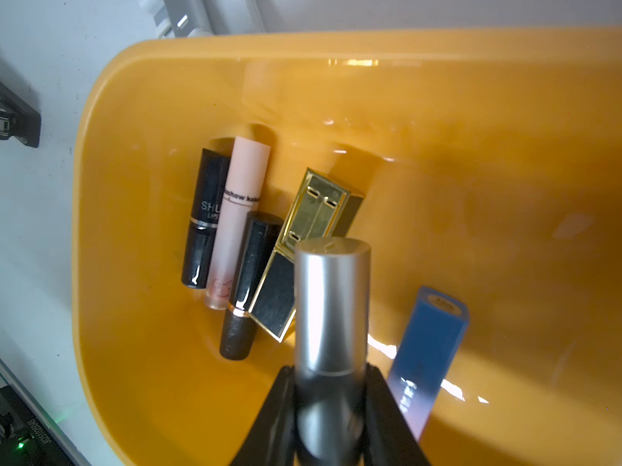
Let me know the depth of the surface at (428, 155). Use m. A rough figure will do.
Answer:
0.11 meters
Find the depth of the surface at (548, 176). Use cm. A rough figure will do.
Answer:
9 centimeters
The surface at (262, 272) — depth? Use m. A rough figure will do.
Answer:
0.13 meters
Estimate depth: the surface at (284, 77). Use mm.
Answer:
82 millimeters
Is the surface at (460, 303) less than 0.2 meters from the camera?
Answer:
yep
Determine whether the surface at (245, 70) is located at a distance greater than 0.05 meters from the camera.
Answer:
yep
